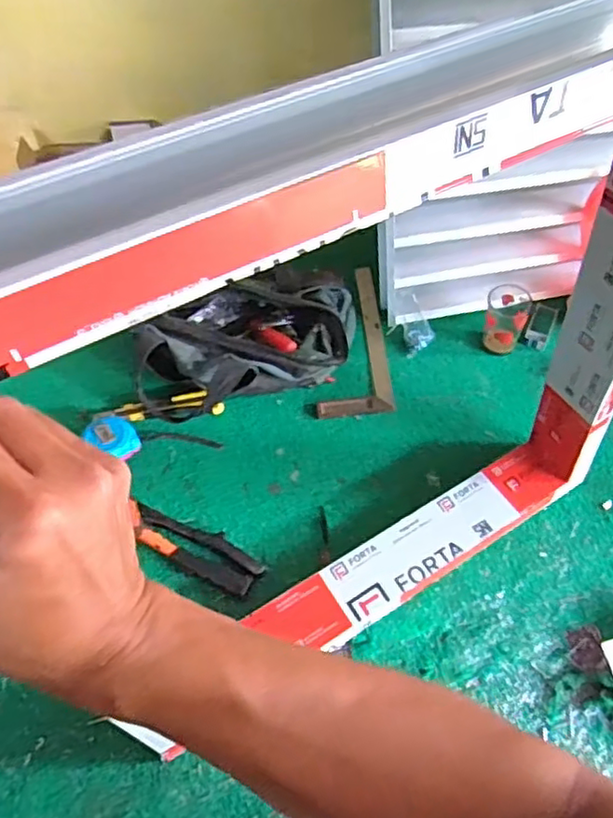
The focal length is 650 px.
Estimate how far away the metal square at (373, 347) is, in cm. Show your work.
Endpoints: (355, 270), (375, 414)
True size ≈ 22.7 cm
Apparent size = √((375 − 355)² + (414 − 270)²) = 145 px
Distance = focal length × true size ÷ apparent size = 650 × 22.7 ÷ 145 = 101.8 cm
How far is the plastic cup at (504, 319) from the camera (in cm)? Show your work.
Endpoints: (512, 284), (501, 355)
True size ≈ 10.8 cm
Apparent size = √((512 − 501)² + (355 − 284)²) = 72 px
Distance = focal length × true size ÷ apparent size = 650 × 10.8 ÷ 72 = 97.5 cm
